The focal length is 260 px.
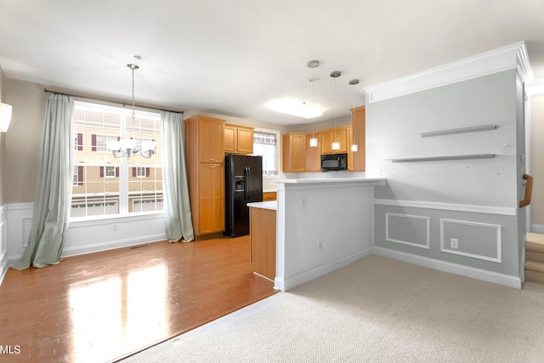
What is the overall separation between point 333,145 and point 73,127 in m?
4.18

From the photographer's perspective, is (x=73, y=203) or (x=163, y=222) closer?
(x=73, y=203)

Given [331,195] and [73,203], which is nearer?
[331,195]

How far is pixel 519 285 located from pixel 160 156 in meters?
5.72

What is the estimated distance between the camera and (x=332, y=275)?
324 centimetres

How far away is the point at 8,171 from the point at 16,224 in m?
0.76

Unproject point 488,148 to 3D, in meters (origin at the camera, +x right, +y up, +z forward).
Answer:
(2.52, 0.39, 3.07)

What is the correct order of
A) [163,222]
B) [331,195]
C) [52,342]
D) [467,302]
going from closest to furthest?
[52,342], [467,302], [331,195], [163,222]

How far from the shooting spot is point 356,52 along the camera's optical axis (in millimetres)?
2961

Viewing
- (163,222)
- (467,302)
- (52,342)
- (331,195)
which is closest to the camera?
(52,342)

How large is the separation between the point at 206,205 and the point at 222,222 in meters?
0.50

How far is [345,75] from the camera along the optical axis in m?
3.65

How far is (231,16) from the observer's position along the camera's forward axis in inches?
90.5

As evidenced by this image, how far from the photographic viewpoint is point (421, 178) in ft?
11.9

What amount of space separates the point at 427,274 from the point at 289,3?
3.37 m

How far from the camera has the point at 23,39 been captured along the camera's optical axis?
266cm

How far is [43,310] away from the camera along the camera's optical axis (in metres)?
2.45

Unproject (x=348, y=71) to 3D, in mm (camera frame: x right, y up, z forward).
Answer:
(1021, 1472, 3504)

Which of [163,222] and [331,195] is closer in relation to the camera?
[331,195]

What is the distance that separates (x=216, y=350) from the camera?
188 centimetres

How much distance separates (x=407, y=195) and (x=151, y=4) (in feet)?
12.3

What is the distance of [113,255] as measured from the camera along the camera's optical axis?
412 centimetres

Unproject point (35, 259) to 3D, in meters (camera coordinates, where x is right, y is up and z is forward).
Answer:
(-3.28, -1.08, 3.66)
